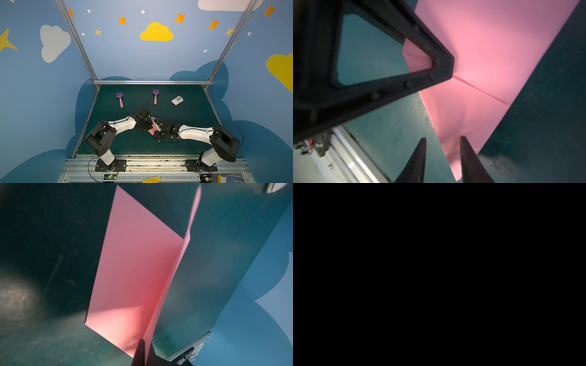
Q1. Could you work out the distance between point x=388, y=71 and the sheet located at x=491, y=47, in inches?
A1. 5.3 inches

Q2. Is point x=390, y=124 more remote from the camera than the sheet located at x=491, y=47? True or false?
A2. true

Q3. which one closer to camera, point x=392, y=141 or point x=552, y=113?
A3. point x=552, y=113

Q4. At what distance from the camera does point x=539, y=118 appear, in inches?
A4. 3.4 inches

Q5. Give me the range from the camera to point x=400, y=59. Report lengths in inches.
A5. 5.4 inches

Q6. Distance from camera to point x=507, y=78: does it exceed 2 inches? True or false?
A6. true

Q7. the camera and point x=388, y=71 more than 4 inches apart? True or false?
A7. true

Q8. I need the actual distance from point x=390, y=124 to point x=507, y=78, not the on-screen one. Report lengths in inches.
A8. 6.3 inches

